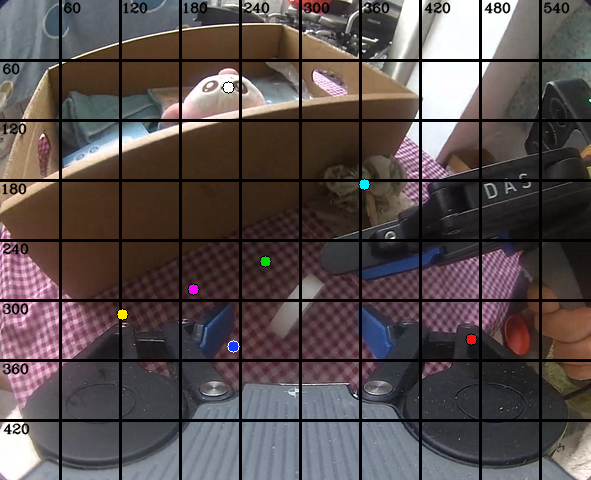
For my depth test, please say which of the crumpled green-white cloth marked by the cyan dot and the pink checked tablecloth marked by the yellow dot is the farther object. Looking at the crumpled green-white cloth marked by the cyan dot and the pink checked tablecloth marked by the yellow dot, the one further back is the crumpled green-white cloth.
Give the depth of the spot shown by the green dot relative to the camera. From the look of it, the spot shown by the green dot is 23.4 centimetres from the camera.
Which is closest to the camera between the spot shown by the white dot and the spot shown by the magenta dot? Of the spot shown by the white dot and the spot shown by the magenta dot, the lower depth value goes to the spot shown by the magenta dot.
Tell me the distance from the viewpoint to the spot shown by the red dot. The range from the camera to the spot shown by the red dot is 8.1 centimetres.
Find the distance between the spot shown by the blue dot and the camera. From where the picture was taken, the spot shown by the blue dot is about 18.7 centimetres away.
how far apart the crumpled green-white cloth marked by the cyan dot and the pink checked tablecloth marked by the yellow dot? Taking depth into account, the crumpled green-white cloth marked by the cyan dot and the pink checked tablecloth marked by the yellow dot are 22.7 centimetres apart.
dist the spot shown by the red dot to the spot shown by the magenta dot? Going straight from the spot shown by the red dot to the spot shown by the magenta dot covers 19.0 centimetres.
